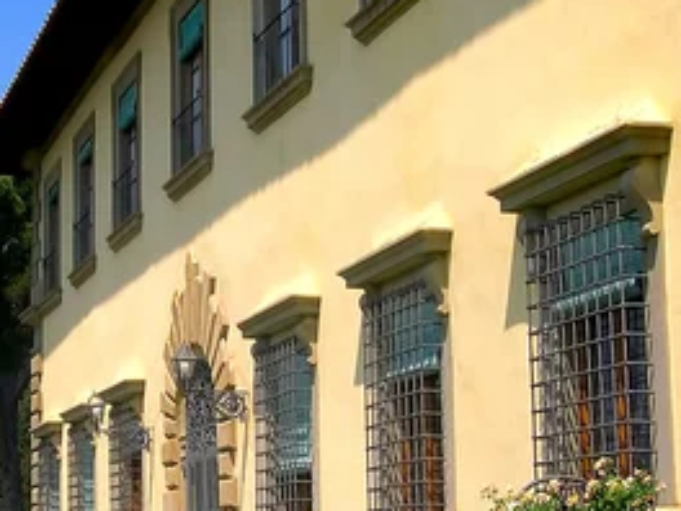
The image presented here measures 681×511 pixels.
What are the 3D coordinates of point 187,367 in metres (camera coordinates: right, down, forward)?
(-1.48, 1.08, 16.50)

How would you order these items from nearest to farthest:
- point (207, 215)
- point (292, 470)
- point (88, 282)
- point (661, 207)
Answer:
point (661, 207), point (292, 470), point (207, 215), point (88, 282)

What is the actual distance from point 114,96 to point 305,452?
802 cm

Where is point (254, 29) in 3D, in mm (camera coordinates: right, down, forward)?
(-765, -1989, 15184)

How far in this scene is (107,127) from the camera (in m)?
20.9

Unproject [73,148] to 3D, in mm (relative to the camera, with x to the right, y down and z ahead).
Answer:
(-3602, -1451, 23008)

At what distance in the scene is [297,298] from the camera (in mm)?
13357

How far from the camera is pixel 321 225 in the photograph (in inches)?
529

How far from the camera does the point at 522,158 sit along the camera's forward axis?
10.1m

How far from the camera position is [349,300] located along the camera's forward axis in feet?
42.0

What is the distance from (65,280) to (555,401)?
14.7m

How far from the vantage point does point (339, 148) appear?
1308cm

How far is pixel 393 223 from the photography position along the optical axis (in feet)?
39.2

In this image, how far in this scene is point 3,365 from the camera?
32034 mm

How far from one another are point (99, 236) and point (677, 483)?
45.9 feet

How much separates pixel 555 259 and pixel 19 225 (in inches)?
897

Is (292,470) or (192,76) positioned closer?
(292,470)

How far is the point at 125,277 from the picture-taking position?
65.5 ft

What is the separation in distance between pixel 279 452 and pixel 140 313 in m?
5.35

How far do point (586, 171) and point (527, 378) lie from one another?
1.44 meters

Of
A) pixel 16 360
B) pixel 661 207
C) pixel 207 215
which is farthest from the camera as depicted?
pixel 16 360

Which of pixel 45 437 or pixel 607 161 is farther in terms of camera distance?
pixel 45 437

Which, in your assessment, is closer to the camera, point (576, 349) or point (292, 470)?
point (576, 349)
